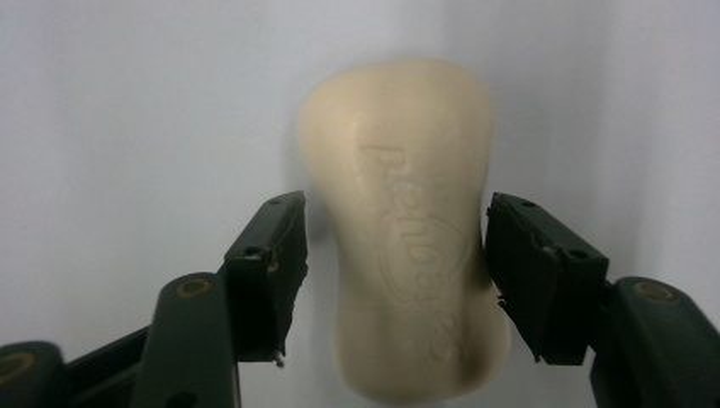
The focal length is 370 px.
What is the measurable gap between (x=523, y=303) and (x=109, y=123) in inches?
5.06

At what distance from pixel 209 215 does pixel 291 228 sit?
0.052 meters

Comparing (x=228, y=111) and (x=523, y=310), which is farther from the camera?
(x=228, y=111)

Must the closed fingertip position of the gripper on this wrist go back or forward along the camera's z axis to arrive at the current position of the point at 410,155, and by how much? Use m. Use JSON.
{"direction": "back", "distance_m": 0.025}

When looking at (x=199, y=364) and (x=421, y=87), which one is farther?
(x=421, y=87)

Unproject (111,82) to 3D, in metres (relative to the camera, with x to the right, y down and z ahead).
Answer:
(-0.077, -0.038, 0.114)

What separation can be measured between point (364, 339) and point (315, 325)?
1.32 inches

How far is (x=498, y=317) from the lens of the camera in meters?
0.087

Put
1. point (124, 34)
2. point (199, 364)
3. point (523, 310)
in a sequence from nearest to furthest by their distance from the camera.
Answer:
point (199, 364)
point (523, 310)
point (124, 34)

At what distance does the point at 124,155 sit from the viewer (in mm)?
117

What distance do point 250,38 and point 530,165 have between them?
0.098 meters

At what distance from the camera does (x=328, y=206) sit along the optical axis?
0.092 metres

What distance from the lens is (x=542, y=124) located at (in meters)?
0.119

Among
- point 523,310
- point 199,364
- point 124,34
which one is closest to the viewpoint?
point 199,364

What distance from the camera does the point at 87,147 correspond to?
11.6 centimetres

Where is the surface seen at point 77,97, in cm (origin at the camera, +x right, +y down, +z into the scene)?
(-8.8, -3.3, 11.4)

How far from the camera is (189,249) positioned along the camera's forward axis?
12.3 cm

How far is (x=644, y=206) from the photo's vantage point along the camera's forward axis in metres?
0.125

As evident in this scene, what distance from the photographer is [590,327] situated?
7.1 cm

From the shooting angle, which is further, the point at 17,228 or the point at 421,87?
the point at 17,228

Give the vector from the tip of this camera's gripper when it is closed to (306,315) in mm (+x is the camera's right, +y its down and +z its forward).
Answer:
(-27, 32, 15)

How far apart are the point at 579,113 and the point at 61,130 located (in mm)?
165

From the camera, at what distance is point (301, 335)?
0.129 m

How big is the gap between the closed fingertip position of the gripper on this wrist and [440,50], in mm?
57

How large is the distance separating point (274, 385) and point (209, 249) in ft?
0.177

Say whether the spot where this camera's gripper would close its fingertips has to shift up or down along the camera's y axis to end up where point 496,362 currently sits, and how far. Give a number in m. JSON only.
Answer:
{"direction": "down", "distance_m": 0.037}

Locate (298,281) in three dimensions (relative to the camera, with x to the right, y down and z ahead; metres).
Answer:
(-0.015, 0.018, 0.088)
